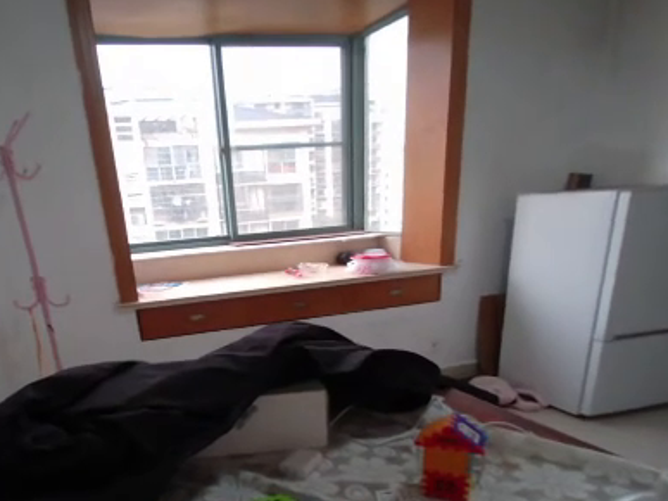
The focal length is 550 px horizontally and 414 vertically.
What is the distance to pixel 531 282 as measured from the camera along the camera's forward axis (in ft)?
9.094

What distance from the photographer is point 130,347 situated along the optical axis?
2.130 meters

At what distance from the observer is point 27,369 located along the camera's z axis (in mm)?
1740

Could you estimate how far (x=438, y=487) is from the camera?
2.208 feet

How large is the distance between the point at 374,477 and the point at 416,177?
7.924 feet

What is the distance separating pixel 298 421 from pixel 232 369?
5.51 inches

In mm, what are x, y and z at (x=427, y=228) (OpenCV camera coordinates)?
(438, -124, 2985)

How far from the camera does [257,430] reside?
71.7 centimetres

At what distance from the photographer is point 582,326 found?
102.85 inches

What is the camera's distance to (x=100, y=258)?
1.927m

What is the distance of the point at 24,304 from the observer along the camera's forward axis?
1678 mm

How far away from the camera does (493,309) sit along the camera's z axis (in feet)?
10.033

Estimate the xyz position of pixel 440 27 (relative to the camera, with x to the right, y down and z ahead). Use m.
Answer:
(0.380, -1.146, 2.644)

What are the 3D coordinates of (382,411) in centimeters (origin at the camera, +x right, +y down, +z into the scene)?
(8.8, 36.9, 94.6)
